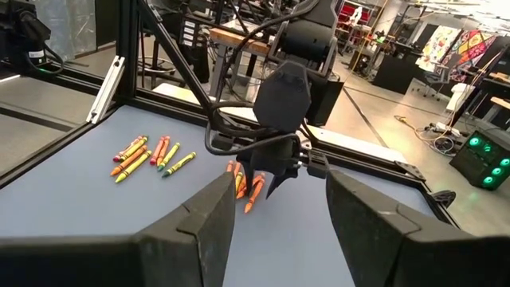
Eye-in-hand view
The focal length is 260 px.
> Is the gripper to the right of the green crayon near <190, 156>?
Yes
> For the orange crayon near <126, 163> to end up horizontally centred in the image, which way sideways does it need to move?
Right
